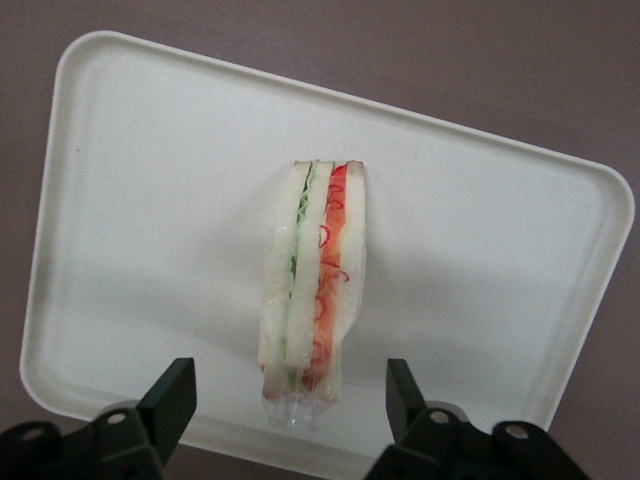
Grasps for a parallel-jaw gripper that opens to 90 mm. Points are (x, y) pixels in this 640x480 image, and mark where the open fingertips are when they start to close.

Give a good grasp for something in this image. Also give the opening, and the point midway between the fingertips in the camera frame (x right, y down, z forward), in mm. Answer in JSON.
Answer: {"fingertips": [[246, 275], [382, 283]], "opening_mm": 73, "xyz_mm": [-4, 18, 208]}

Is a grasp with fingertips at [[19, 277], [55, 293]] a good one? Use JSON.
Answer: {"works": true}

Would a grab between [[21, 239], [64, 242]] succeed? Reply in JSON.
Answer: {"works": true}

